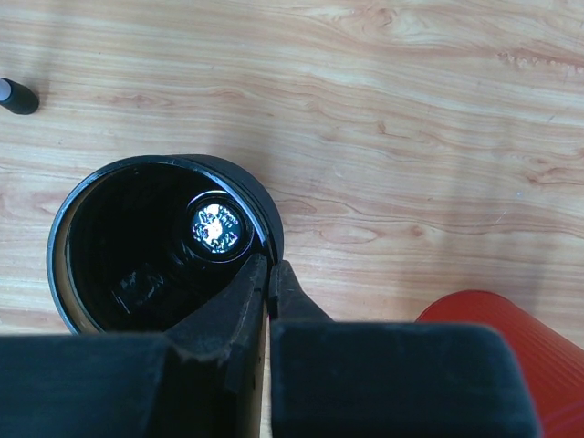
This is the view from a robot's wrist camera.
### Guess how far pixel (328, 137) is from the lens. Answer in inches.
Roughly 11.3 inches

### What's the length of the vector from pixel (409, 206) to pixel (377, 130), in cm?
Roughly 6.3 centimetres

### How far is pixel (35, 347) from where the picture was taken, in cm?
Roughly 3.3 centimetres

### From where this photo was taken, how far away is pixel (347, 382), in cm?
Roughly 3.1 centimetres

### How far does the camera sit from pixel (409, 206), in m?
Roughly 0.300 metres

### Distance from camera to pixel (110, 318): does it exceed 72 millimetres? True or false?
True

